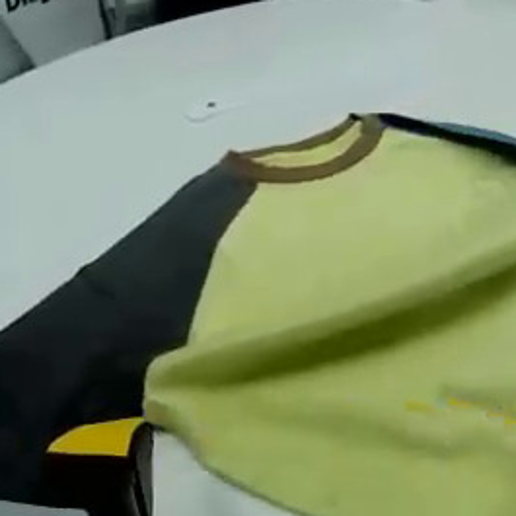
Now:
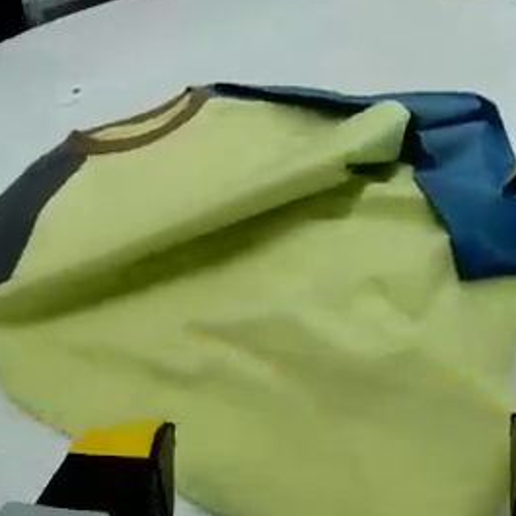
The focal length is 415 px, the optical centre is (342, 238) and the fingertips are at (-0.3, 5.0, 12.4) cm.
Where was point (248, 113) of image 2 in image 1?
[426, 150]
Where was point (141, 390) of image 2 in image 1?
[390, 463]
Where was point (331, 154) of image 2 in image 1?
out of view
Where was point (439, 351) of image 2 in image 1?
out of view
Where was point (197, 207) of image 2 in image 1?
[429, 265]
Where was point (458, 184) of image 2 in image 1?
out of view
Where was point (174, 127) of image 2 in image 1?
[354, 160]
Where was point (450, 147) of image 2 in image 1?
out of view
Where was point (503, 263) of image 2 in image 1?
out of view
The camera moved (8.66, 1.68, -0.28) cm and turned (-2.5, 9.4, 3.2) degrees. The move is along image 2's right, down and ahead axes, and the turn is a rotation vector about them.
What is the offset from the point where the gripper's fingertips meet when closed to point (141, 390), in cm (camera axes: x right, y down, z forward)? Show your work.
In image 1: (390, 463)
Lens distortion: too large to triangulate
Estimated depth ≈ 15.2 cm
Right of the camera ≈ -8.5 cm
Down from the camera ≈ 6.4 cm
Offset = (right, down, depth) − fingertips = (-8.5, 6.4, 15.2) − (-0.3, 5.0, 12.4) = (-8.2, 1.4, 2.8) cm
Is that point where the fingertips would close? no
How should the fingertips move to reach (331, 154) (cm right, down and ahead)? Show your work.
In image 1: out of view, so can't triangulate
Estimated depth ≈ 22.3 cm
Right of the camera = (x − centre x) × depth / focal length = (331 − 342) × 22.3 / 415 = -0.6 cm
Down from the camera = (y − centre y) × depth / focal length = (154 − 238) × 22.3 / 415 = -4.5 cm
Offset = (right, down, depth) − fingertips = (-0.6, -4.5, 22.3) − (-0.3, 5.0, 12.4) = (-0.3, -9.5, 9.9) cm
Is that point where the fingertips would close? no
